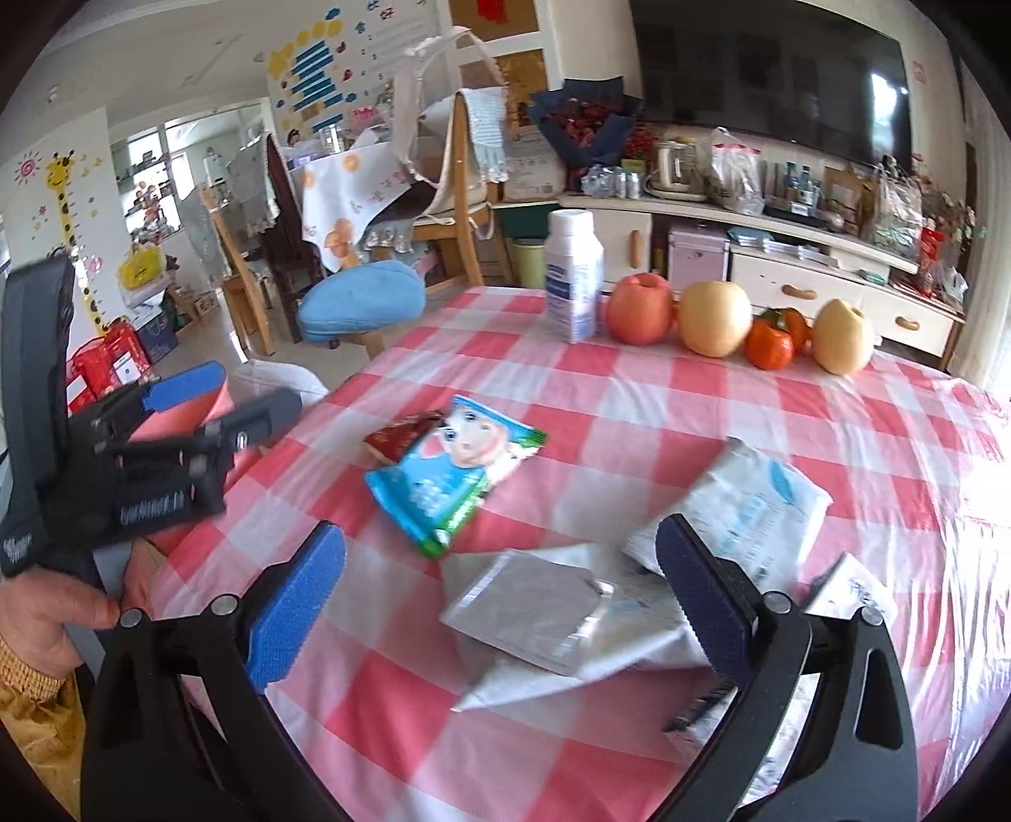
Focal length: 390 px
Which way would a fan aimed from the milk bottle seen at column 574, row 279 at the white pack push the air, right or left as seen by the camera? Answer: right
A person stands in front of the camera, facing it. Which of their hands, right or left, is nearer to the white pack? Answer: left
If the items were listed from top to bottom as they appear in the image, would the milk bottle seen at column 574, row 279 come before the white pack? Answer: yes
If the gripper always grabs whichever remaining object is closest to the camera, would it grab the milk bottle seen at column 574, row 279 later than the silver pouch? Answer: yes
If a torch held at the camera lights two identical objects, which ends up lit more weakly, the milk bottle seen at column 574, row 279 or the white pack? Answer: the milk bottle
